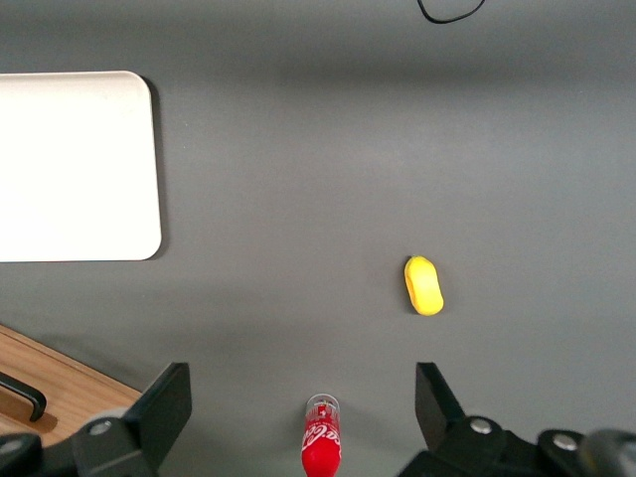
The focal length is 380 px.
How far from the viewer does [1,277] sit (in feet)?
1.894

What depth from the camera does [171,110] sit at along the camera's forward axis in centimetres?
54.4

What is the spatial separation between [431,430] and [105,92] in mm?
605

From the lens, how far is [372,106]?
1.791 ft

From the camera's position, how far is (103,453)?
8.4 cm

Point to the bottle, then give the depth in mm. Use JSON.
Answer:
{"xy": [320, 444], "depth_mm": 489}

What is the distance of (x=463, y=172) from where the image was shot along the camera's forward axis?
559 millimetres

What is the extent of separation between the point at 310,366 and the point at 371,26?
0.508 m

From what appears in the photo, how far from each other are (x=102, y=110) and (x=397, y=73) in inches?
16.69

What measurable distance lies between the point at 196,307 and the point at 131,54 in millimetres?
376

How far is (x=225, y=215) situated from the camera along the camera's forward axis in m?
0.565

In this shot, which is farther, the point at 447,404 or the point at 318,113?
the point at 318,113

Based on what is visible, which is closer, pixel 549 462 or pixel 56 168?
pixel 549 462

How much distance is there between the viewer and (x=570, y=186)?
562 millimetres

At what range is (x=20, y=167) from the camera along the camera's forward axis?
0.553m

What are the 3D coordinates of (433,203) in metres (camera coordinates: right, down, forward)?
(0.164, -0.053, 0.565)

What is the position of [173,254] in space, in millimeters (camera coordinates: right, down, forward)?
(-223, 24, 572)

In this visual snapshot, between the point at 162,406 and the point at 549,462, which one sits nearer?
the point at 549,462
